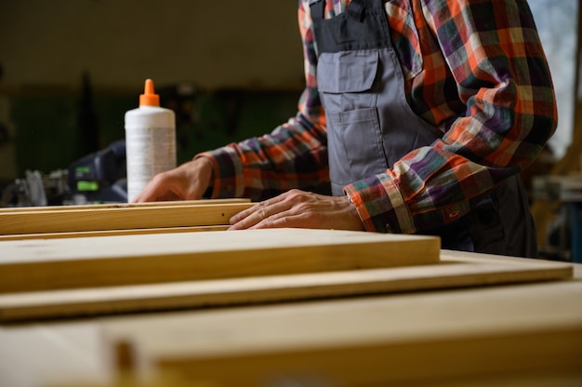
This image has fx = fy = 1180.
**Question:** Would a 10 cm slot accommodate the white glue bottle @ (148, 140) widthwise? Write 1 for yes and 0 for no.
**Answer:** 1

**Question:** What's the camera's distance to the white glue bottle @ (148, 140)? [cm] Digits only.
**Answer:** 183.7

